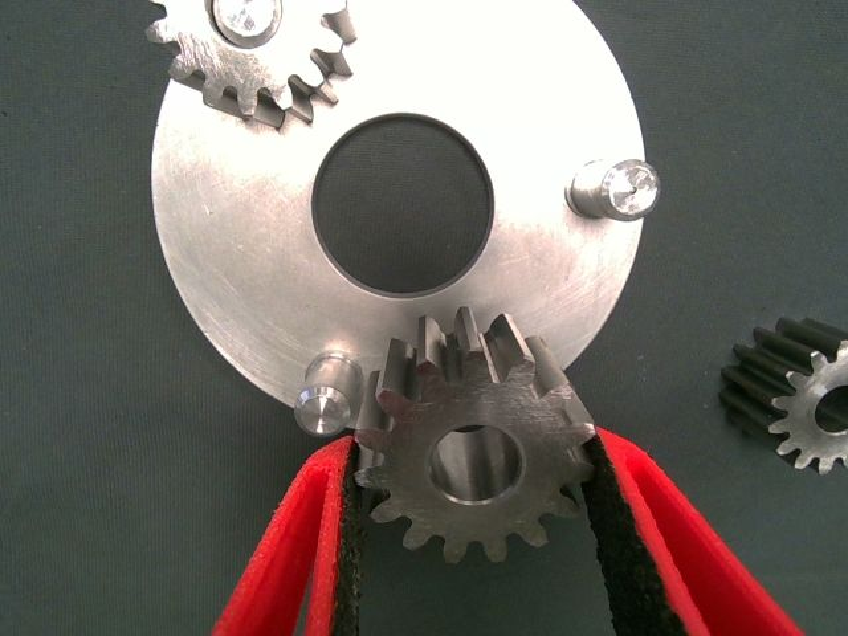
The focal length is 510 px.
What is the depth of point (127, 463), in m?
0.167
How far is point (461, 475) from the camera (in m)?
0.092
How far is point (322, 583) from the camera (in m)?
0.064
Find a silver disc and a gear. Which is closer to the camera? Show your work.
Silver disc: pixel (520, 76), depth ≈ 13.3 cm
Gear: pixel (478, 398), depth ≈ 8.1 cm
Depths: 8.1 < 13.3
Closer to the camera: gear
